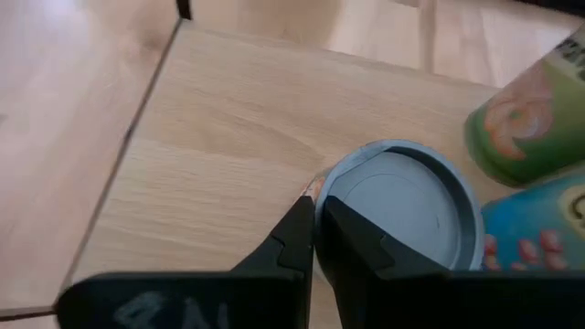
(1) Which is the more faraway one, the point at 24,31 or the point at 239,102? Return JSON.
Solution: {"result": "point at 24,31"}
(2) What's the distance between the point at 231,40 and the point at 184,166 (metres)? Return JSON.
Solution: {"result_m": 0.104}
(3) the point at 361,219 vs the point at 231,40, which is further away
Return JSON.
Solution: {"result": "point at 231,40"}
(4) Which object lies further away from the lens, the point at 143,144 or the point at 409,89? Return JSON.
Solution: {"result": "point at 409,89"}
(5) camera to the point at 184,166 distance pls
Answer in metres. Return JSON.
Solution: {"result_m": 0.175}
